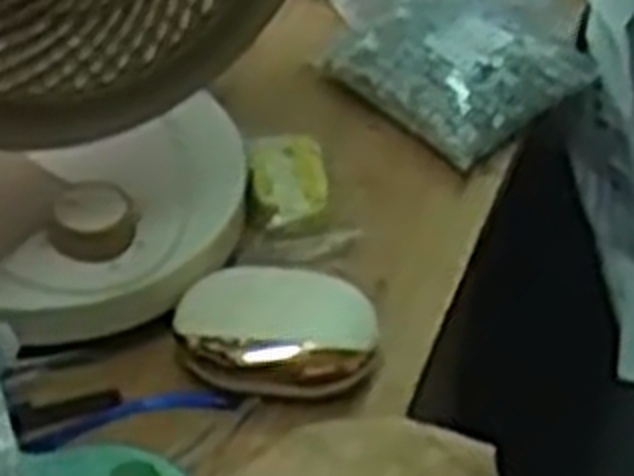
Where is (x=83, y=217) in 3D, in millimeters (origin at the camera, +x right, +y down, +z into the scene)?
(-103, -9, 662)

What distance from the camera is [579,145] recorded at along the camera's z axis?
1.004 m

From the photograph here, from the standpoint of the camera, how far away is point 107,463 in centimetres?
53.8

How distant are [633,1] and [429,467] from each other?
1.351 ft

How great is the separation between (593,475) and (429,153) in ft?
2.920

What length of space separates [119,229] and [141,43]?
0.294 ft

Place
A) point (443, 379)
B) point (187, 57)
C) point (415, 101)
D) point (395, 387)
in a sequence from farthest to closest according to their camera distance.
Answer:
1. point (443, 379)
2. point (415, 101)
3. point (395, 387)
4. point (187, 57)

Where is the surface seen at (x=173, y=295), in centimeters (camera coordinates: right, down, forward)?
(-6.3, 2.5, 66.0)

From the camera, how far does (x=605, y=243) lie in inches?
40.23

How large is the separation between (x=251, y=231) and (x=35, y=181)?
11.1 centimetres

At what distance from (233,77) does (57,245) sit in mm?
260

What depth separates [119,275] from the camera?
0.650 metres

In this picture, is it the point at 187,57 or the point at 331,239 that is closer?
the point at 187,57

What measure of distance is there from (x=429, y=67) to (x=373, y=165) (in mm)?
58

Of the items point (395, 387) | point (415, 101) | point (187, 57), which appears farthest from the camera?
point (415, 101)

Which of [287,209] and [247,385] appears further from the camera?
[287,209]

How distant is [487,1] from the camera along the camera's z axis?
2.782 ft

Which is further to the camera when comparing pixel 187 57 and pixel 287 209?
pixel 287 209

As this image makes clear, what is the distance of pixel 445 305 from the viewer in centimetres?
71.0

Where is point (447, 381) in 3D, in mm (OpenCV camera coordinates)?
(135, 149, 1600)

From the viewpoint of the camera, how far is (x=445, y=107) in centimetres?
78.0

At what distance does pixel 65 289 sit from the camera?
64.8 cm

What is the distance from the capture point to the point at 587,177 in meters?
1.015
